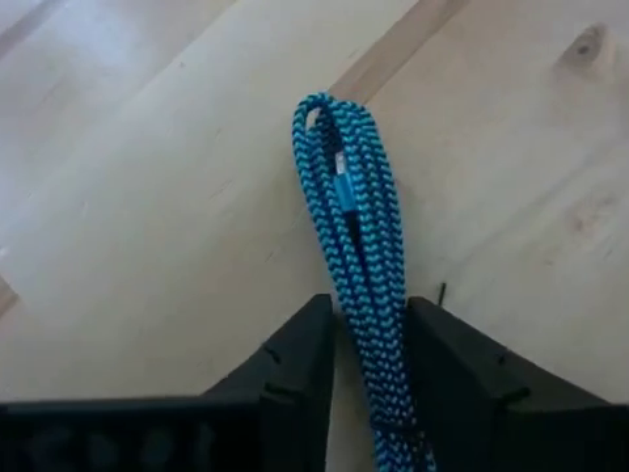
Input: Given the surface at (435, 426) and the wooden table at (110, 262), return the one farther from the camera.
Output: The wooden table at (110, 262) is the more distant one.
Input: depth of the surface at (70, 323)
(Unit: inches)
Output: About 4.6 inches from the camera.
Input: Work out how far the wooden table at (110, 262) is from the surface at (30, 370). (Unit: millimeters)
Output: I get 35 millimeters.
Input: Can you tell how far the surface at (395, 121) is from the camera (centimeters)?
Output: Looks like 12.0 centimeters.
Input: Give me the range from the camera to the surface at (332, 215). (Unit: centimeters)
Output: Depth: 10.2 centimeters.
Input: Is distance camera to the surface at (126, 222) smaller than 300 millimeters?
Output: Yes.
